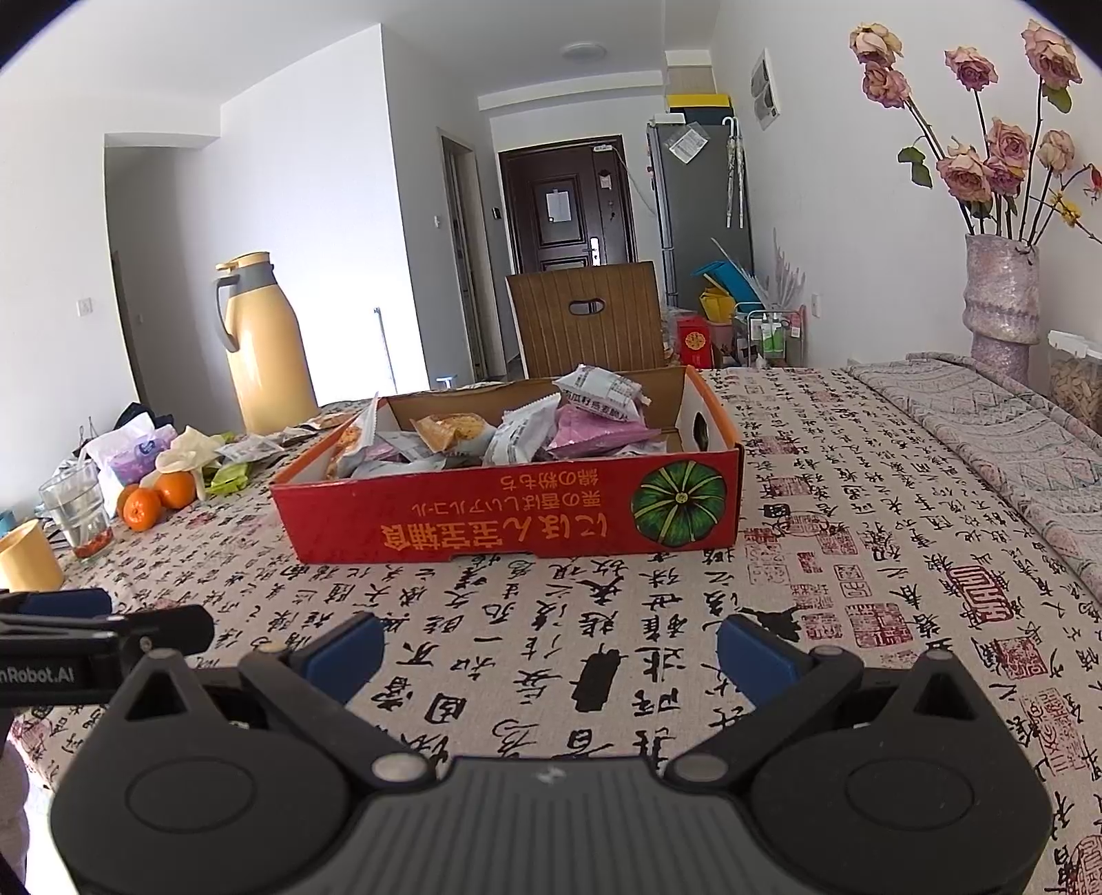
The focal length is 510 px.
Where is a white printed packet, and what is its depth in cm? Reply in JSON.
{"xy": [610, 396], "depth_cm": 33.2}
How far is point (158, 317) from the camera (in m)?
2.927
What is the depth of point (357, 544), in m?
0.341
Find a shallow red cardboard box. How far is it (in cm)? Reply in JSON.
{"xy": [679, 498], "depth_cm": 29.8}
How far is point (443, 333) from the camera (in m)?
3.124
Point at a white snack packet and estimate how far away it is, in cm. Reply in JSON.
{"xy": [525, 427], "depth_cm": 35.4}
